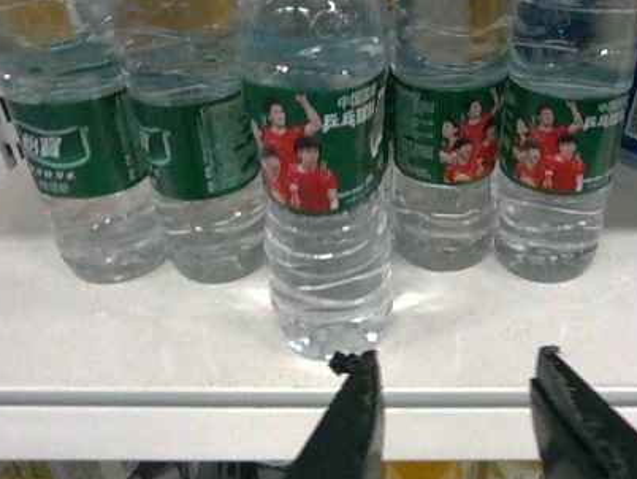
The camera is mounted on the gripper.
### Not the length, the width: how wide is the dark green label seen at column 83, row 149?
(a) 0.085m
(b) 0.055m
b

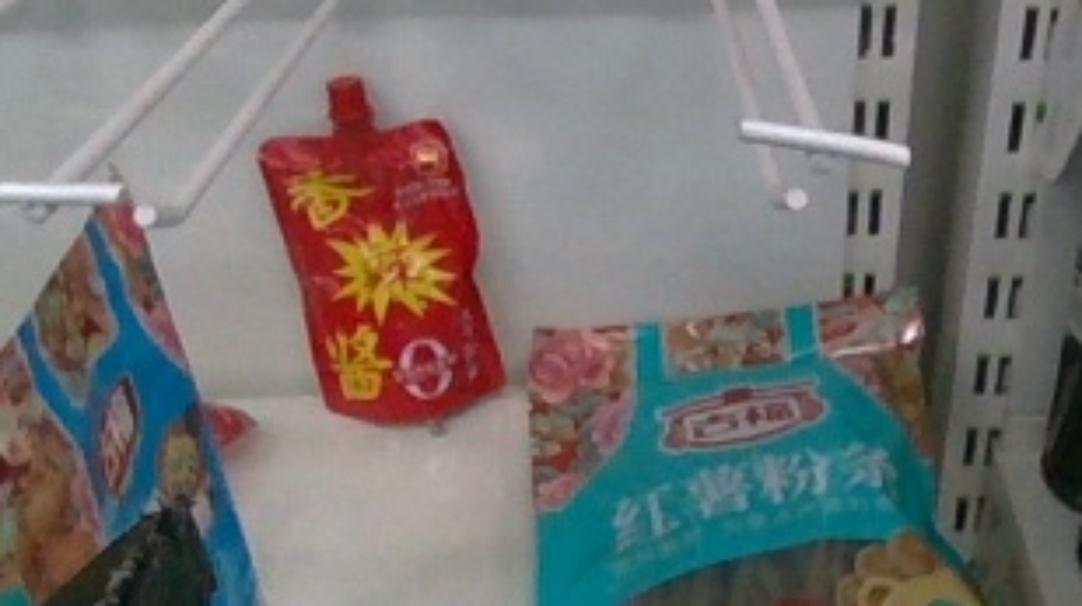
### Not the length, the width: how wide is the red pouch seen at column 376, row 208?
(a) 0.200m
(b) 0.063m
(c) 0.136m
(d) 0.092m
d

